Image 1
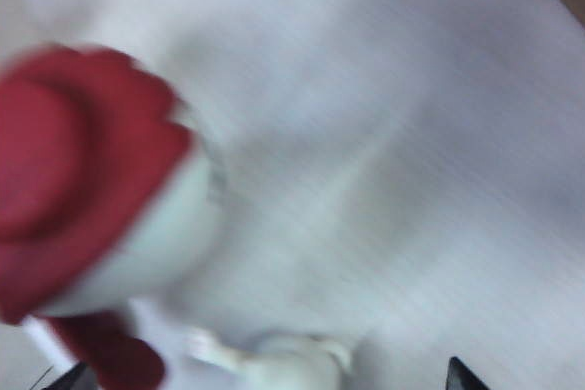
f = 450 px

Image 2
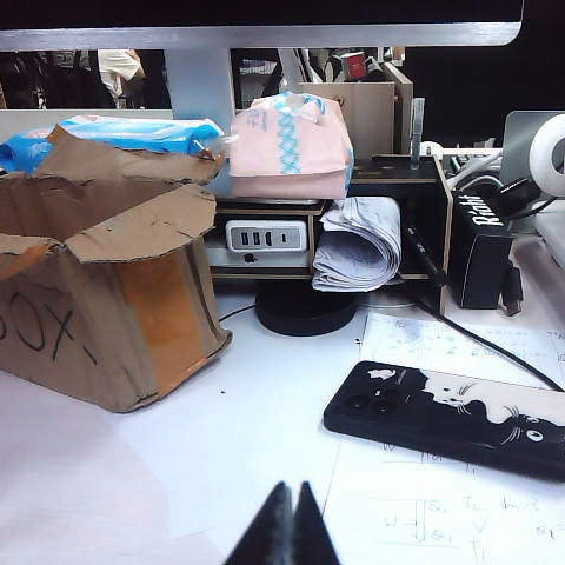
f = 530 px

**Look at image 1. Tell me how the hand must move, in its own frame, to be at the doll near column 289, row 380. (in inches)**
For the tool tip to get to the doll near column 289, row 380, move it 0.0in right, 1.6in down and 1.0in forward.

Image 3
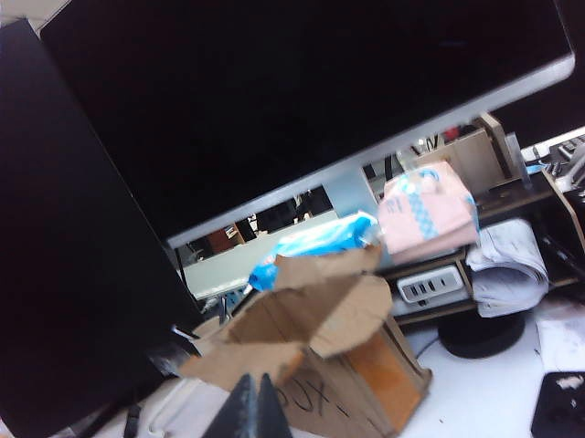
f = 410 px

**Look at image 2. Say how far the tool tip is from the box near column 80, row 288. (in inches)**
The gap from the gripper tips to the box near column 80, row 288 is around 11.8in.

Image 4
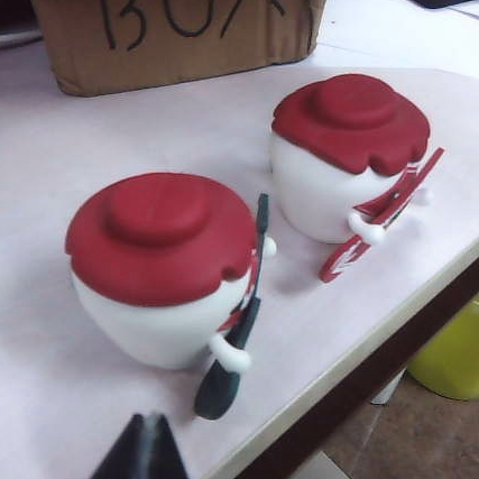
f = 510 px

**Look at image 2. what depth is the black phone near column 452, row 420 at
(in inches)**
From where the picture was taken, the black phone near column 452, row 420 is about 14.2in away.

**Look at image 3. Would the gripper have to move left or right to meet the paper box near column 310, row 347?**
To line up with the paper box near column 310, row 347, the gripper must shift right.

